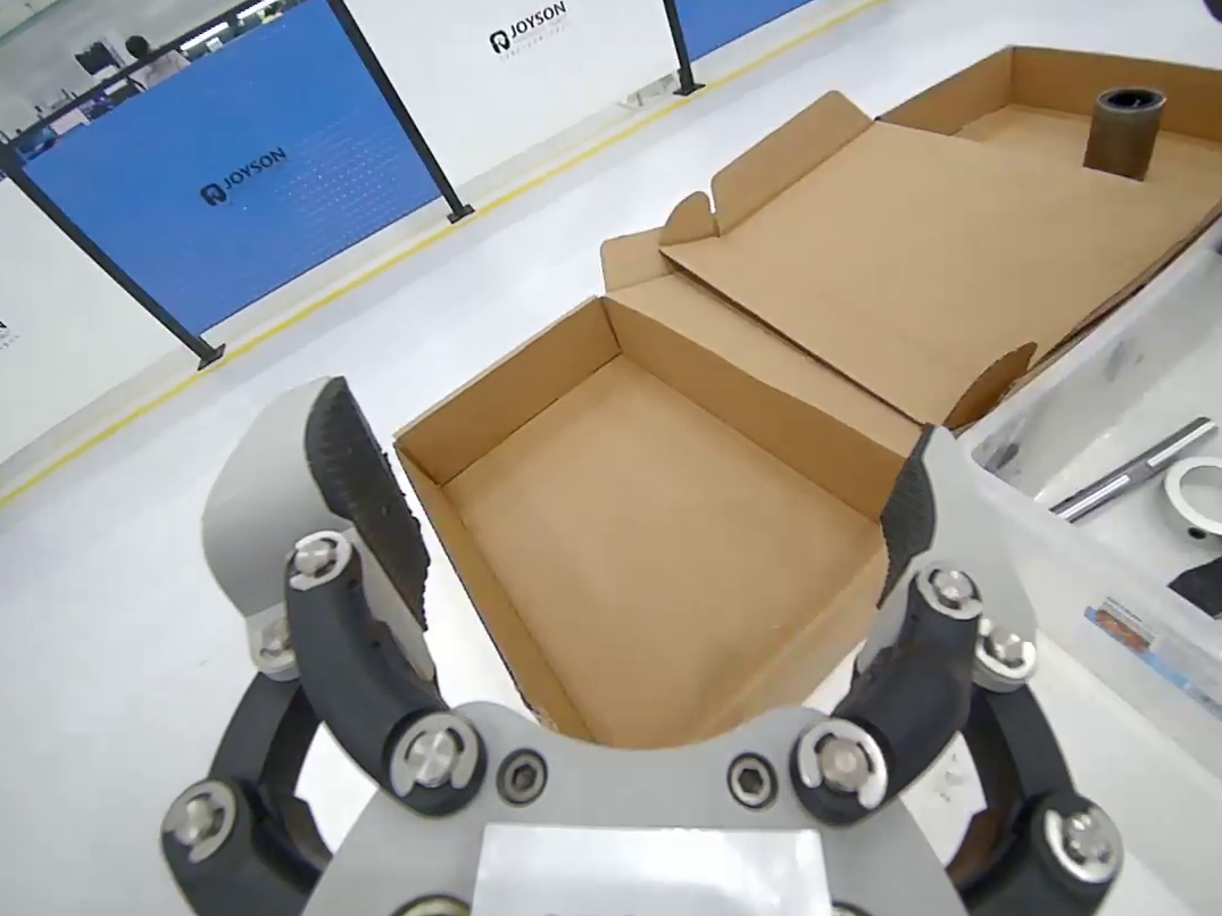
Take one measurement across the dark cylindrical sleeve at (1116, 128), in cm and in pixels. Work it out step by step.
Real size ≈ 5.2 cm
Edges: (1091, 123), (1156, 137)
Size in pixels = √((1156 − 1091)² + (137 − 123)²) = 66 px
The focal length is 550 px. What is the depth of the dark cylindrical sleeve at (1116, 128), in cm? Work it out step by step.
Depth = focal length × real size / size in pixels = 550 × 5.2 / 66 = 43.3 cm
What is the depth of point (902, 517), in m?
0.105
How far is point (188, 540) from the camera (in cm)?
164.9
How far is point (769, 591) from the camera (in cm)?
31.9
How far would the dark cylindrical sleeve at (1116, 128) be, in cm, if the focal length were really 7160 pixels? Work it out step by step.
Depth = focal length × real size / size in pixels = 7160 × 5.2 / 66 = 564.1 cm
